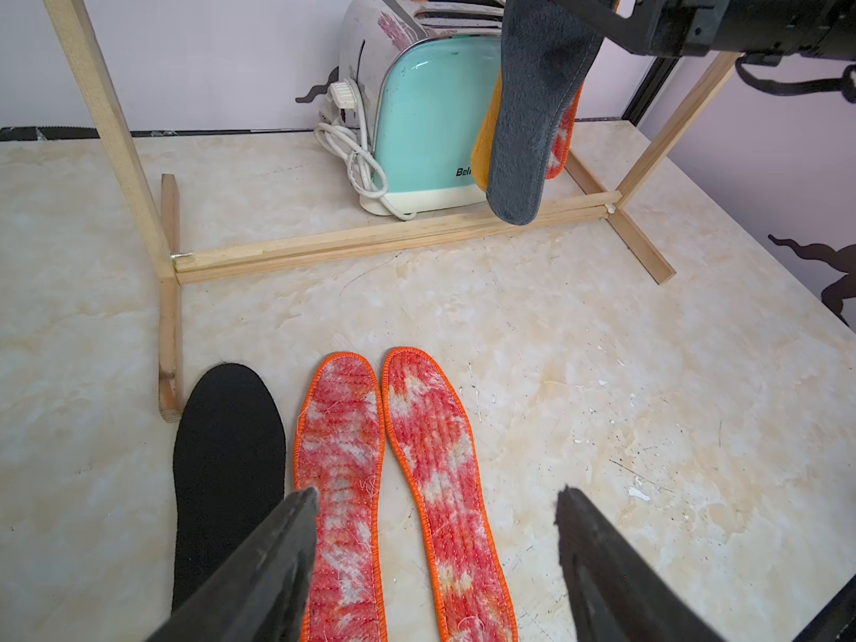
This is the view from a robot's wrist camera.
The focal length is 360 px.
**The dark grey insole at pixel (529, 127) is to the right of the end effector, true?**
Yes

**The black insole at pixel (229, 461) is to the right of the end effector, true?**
No

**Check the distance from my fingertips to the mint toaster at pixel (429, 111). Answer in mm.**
Roughly 376 mm.

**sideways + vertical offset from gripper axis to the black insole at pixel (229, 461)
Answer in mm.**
Aligning the claw with the black insole at pixel (229, 461) in the gripper's frame takes 155 mm to the left and 137 mm down.

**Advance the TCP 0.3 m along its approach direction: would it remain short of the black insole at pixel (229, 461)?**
No

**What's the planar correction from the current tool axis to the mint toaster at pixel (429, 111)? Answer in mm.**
In the gripper's own frame, pointing the fingers straight at the mint toaster at pixel (429, 111) calls for a shift of 1 mm to the left and 91 mm up.

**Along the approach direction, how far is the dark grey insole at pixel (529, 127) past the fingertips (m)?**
The dark grey insole at pixel (529, 127) is 0.286 m ahead.

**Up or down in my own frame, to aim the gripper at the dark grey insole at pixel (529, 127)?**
For pointing at the dark grey insole at pixel (529, 127), the required vertical shift in the gripper frame is up.

